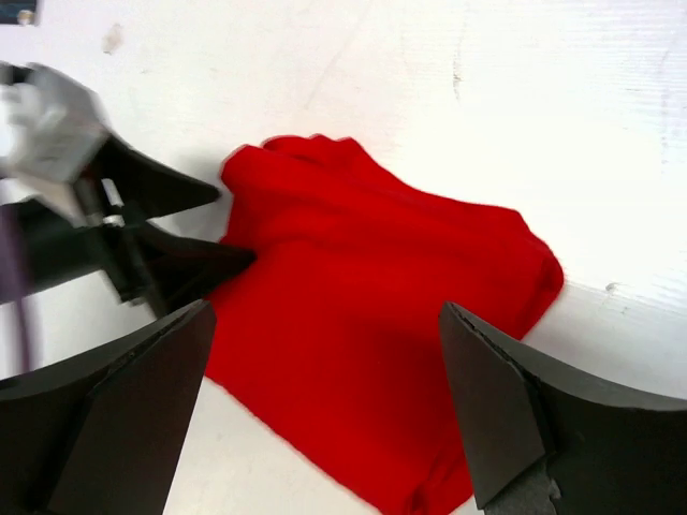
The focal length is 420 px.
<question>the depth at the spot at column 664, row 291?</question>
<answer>23.2 cm</answer>
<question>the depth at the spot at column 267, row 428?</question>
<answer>34.4 cm</answer>
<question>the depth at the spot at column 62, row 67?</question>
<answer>48.7 cm</answer>
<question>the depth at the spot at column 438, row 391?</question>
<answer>27.6 cm</answer>
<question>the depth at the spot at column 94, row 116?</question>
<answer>21.7 cm</answer>
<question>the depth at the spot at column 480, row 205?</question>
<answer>27.6 cm</answer>
